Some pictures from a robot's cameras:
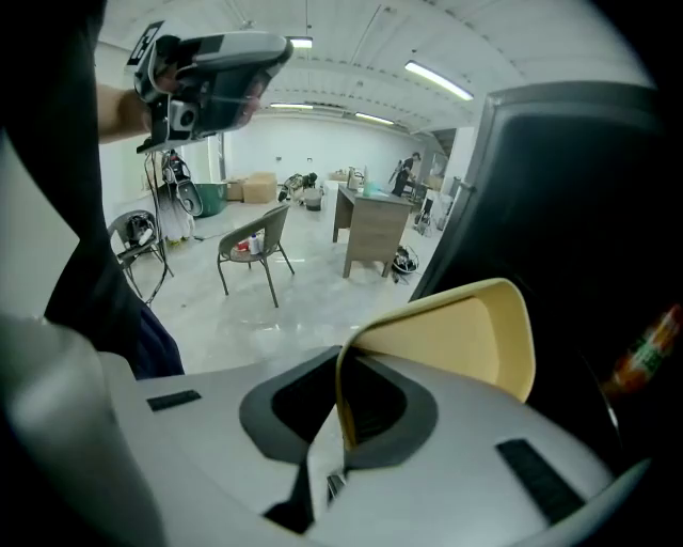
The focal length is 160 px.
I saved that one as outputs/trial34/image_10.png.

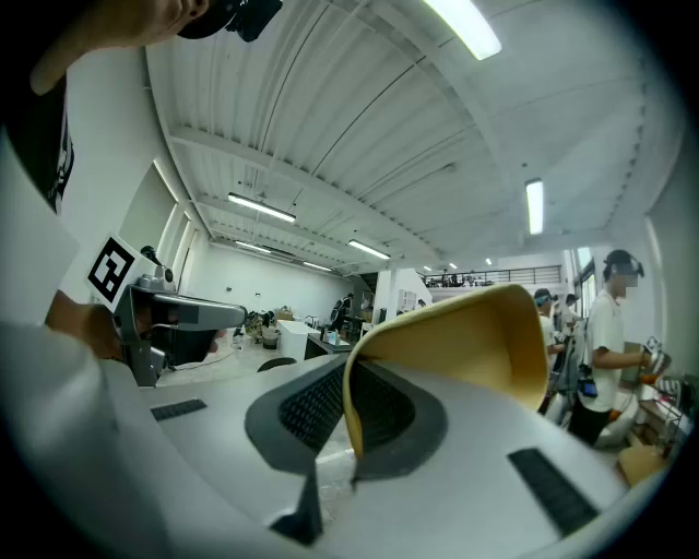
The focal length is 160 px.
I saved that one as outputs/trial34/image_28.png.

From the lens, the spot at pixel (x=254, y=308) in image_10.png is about 1.12 metres away.
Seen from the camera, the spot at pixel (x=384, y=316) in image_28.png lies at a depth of 5.25 metres.
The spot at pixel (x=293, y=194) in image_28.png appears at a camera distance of 2.51 metres.
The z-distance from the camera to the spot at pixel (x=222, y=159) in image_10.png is 3.37 metres.
